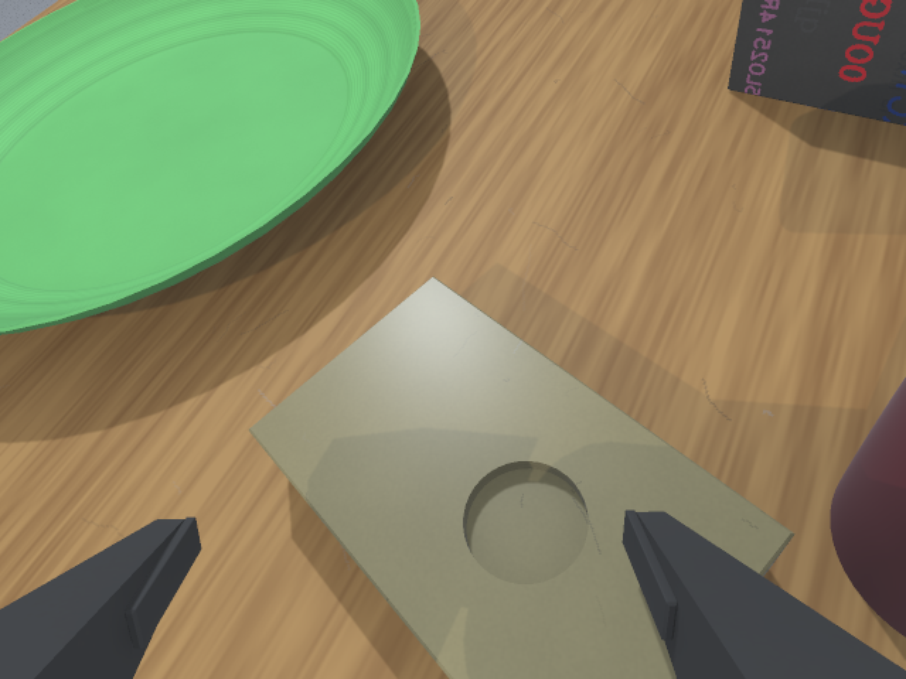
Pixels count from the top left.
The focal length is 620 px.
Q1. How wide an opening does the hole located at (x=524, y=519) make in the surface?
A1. 2 cm

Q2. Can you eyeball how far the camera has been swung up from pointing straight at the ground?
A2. 38 degrees

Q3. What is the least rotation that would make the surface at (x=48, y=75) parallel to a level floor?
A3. 28 degrees

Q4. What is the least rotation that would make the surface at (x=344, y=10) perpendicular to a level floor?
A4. 61 degrees

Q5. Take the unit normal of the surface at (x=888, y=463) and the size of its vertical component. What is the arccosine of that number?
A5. 89 degrees

